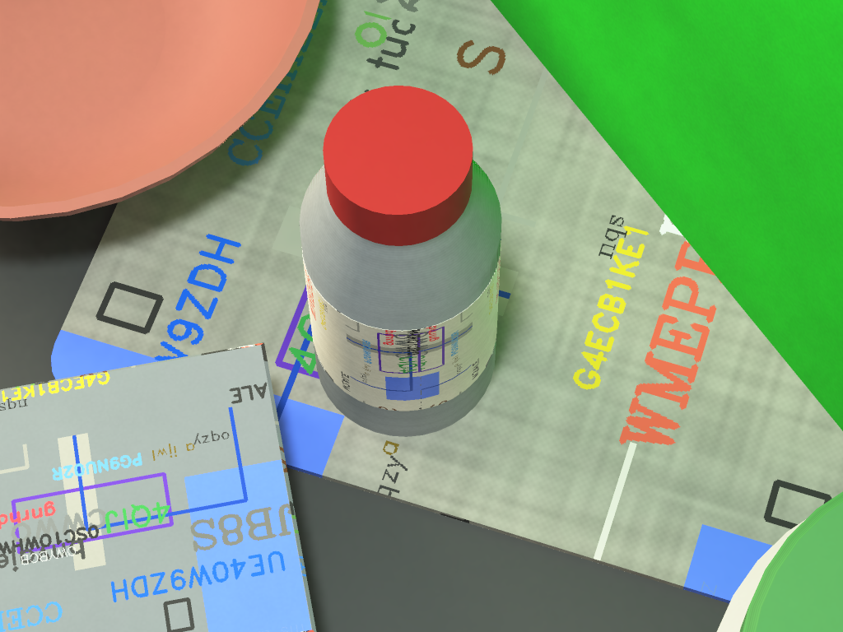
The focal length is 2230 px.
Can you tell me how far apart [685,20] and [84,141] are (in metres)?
0.16

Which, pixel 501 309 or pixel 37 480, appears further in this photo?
pixel 501 309

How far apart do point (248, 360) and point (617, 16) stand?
11.5 centimetres

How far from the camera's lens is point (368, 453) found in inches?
20.47

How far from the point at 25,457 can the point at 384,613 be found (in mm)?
88

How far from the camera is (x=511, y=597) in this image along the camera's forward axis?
1.660ft

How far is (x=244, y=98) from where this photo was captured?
53.4 centimetres

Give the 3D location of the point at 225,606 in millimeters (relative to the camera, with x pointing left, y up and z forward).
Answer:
(41, -61, 469)

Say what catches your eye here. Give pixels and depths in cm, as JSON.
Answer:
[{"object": "bottle", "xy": [402, 263], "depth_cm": 45.4}]

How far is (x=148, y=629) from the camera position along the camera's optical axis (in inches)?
18.39

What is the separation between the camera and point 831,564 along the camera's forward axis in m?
0.37

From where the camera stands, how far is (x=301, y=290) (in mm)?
539

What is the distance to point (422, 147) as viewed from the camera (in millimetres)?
446

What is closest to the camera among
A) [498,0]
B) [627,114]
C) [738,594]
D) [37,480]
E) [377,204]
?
[738,594]

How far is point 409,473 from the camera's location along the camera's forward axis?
0.52 m

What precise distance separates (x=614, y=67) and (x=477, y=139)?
46 mm

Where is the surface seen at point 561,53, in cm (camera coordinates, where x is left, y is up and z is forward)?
(-3.5, 6.5, 55.2)

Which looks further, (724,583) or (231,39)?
(231,39)
